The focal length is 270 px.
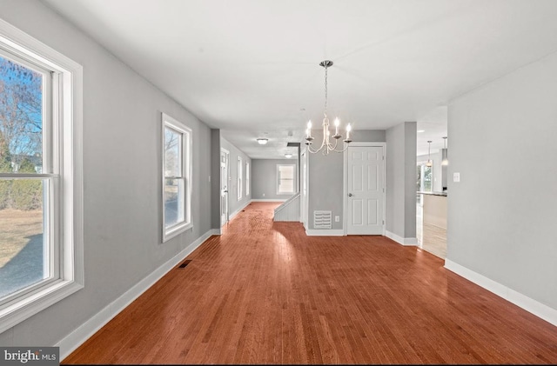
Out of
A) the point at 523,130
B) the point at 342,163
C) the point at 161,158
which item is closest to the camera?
the point at 523,130

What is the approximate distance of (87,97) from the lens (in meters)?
2.15

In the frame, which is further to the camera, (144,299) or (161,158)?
(161,158)

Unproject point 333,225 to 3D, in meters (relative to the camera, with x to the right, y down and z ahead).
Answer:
(1.22, 0.94, 6.05)

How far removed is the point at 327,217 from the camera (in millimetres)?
6039

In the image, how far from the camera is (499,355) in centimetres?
193

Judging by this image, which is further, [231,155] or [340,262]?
[231,155]

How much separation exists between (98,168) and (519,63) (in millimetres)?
3939

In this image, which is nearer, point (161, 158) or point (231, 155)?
point (161, 158)

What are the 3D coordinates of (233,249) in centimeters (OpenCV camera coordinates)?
(-79, 117, 486)

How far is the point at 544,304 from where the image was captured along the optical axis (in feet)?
8.09

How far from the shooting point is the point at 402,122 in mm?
5195

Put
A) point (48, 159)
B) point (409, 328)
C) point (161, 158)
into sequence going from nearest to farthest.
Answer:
point (48, 159) → point (409, 328) → point (161, 158)

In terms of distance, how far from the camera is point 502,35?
83.8 inches

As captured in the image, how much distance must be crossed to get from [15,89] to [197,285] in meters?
2.42

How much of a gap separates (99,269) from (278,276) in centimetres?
195

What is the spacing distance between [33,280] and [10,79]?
49.9 inches

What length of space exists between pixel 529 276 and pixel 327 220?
366cm

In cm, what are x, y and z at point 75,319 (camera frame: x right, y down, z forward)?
(-149, 100, 202)

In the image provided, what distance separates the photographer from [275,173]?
46.5 ft

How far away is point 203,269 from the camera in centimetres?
374

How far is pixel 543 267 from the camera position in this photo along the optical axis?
2494mm

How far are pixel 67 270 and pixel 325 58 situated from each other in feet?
8.89
